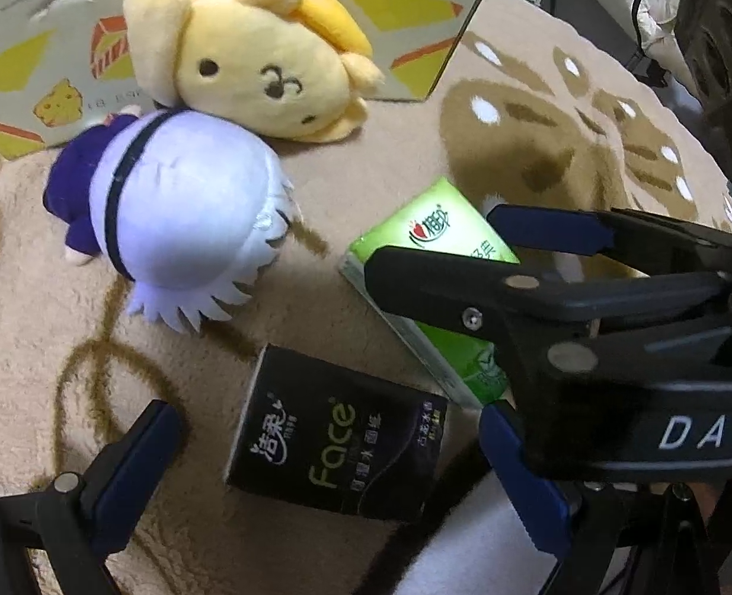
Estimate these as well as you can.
What's the camera's distance to point (159,409)?
1. 91 mm
2. 58 mm
3. 23 mm
4. 36 mm
1.
how far behind point (240,255), depth-wise, is point (501,192)?
1. 41 mm
2. 67 mm
3. 26 mm
2.
Based on this photo, what's the distance between point (159,409) and point (356,330)?
1. 7 mm
2. 75 mm
3. 34 mm
4. 16 mm
2.
How far is point (63,109) from me, looking through this camera?
1. 24 mm
2. 107 mm
3. 50 mm
2.
